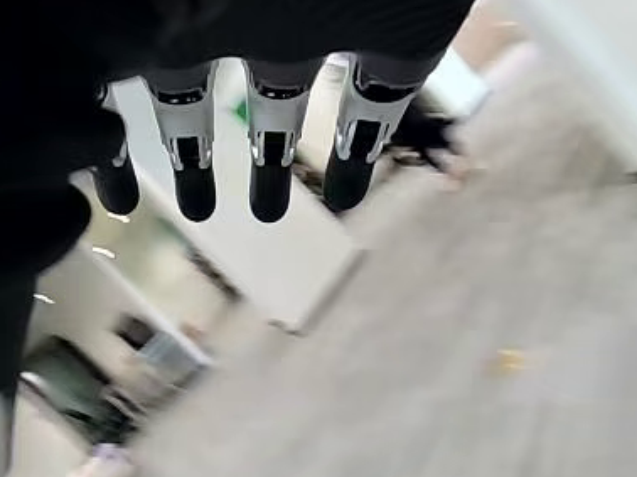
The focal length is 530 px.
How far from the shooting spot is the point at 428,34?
0.304 ft

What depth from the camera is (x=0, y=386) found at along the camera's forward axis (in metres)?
0.064

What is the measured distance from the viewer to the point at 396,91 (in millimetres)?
129

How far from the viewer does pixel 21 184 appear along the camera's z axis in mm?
53

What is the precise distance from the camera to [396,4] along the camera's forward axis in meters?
0.082

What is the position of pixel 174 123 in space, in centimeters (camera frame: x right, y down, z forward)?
(-4.0, -3.1, 14.9)

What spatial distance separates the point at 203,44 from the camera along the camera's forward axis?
0.279 ft

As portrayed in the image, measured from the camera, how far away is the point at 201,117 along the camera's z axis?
0.497 ft

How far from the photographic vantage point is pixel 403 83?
0.372ft

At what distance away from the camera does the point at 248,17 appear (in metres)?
0.081
